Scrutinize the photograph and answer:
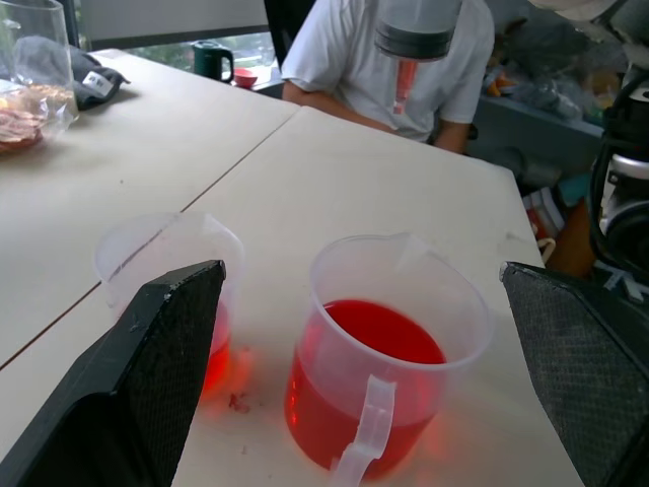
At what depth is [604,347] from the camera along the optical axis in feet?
0.210

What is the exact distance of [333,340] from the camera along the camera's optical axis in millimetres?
166

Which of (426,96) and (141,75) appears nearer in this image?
(141,75)

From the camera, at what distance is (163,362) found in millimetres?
67

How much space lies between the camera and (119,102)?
1.746 ft

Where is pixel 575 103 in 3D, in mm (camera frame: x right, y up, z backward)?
(821, 468, -1293)

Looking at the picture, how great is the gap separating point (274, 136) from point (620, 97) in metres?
0.400

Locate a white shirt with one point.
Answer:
[385,61]

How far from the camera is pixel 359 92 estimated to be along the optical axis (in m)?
0.948

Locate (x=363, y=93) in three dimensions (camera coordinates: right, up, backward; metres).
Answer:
(0.092, 0.363, -0.947)

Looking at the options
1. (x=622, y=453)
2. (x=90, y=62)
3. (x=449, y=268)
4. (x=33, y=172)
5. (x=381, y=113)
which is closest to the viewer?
(x=622, y=453)

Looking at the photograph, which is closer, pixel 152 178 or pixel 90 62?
pixel 152 178

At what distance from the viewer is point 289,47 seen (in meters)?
1.112

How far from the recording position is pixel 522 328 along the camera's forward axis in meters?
0.092

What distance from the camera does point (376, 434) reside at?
0.150m

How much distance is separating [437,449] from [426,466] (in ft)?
0.045

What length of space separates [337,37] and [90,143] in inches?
24.62

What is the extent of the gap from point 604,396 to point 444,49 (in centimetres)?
18.8
